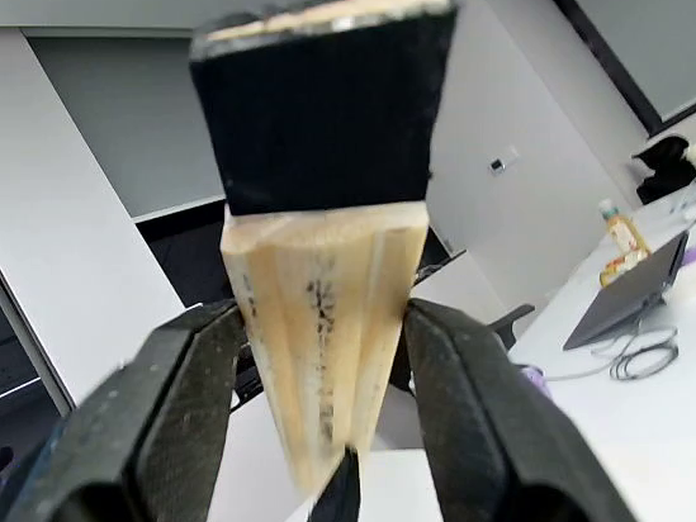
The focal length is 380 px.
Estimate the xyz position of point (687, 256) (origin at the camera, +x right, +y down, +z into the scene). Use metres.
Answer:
(0.693, -0.008, 0.807)

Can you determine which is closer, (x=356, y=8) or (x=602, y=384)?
(x=356, y=8)

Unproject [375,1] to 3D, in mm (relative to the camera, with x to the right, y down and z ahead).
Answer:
(5, -45, 70)

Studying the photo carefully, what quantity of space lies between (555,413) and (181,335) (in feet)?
0.218

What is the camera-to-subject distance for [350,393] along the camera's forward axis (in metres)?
0.107

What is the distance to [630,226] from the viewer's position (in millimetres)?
1033

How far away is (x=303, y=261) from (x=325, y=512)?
81mm

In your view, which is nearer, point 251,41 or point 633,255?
point 251,41

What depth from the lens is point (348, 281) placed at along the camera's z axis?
0.088 metres

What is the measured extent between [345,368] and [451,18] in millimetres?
80

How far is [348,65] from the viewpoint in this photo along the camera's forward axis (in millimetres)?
72

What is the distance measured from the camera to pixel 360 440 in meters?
0.121

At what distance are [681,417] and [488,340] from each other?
58.8 centimetres

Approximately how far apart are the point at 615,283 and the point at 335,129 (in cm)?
115.2

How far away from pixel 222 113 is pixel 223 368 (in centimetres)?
5.3

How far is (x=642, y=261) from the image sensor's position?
0.982 meters

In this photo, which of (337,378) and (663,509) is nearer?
(337,378)

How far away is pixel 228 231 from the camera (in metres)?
0.085

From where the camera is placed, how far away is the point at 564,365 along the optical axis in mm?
778

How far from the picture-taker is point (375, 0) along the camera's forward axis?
0.230 feet

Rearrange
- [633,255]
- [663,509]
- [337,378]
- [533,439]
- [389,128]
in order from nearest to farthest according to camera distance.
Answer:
[533,439] < [389,128] < [337,378] < [663,509] < [633,255]

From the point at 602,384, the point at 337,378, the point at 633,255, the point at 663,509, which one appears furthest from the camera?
the point at 633,255

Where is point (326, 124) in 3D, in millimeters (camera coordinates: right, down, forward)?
(-4, -26, 77)
